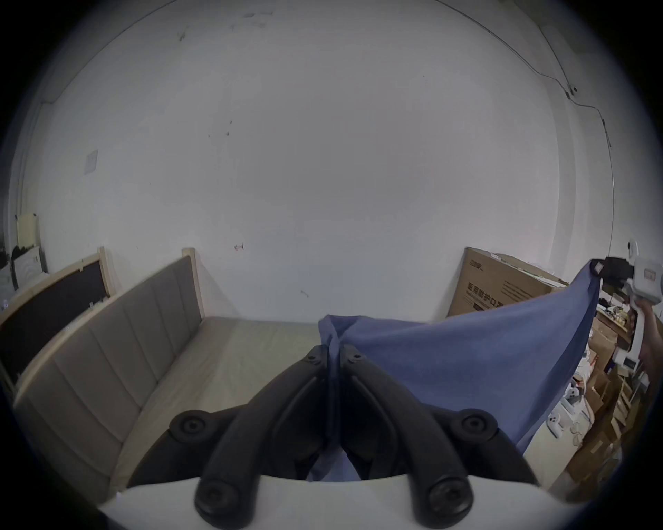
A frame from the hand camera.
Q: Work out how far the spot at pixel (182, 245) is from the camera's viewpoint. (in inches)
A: 32.8 in, roughly.
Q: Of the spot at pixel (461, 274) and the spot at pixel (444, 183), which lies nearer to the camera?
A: That's the spot at pixel (444, 183).
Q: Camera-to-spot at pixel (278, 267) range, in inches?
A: 36.6 in.
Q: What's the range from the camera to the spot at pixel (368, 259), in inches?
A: Roughly 37.9 in.
